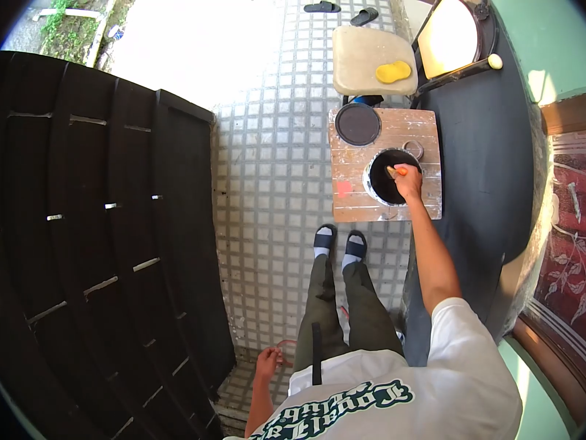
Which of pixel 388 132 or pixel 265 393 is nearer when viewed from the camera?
pixel 265 393

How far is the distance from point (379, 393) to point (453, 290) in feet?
0.723

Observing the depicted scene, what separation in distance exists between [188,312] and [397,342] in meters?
1.047

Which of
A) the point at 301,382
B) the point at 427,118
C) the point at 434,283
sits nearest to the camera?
the point at 434,283

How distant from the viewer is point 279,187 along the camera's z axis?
4.359 feet

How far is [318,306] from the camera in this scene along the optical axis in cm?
79.3

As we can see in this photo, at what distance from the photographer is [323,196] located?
1.278 metres

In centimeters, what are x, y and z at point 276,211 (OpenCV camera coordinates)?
(-10.1, -5.0, 134.7)

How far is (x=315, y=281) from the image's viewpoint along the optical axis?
101.0 cm

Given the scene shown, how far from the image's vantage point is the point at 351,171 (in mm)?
820

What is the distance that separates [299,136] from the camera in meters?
1.263

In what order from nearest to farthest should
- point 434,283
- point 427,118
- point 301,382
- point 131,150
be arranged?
1. point 434,283
2. point 301,382
3. point 427,118
4. point 131,150

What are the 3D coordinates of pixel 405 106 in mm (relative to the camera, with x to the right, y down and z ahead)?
(662, -684, 1101)

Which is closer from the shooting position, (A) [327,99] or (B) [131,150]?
(B) [131,150]

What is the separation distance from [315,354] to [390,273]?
88.5 centimetres

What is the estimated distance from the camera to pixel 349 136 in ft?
2.600

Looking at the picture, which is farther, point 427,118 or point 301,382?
point 427,118

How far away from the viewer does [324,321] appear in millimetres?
719

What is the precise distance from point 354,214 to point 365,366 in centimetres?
55.1

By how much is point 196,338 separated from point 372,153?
1318 mm

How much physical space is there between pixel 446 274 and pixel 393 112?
0.673 m

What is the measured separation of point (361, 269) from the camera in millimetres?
1139

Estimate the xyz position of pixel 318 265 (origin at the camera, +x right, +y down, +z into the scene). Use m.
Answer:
(0.132, 0.236, 1.140)
